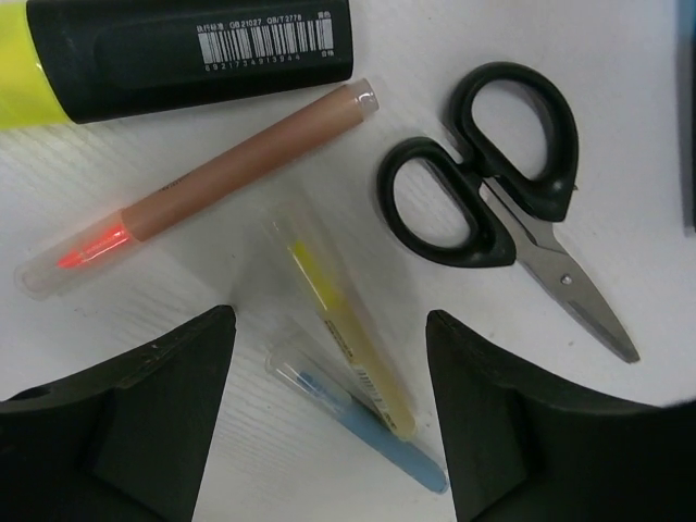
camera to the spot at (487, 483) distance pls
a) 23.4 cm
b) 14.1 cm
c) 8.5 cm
c
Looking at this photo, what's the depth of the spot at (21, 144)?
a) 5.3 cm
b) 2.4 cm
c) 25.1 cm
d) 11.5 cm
d
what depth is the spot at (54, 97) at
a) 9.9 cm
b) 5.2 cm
a
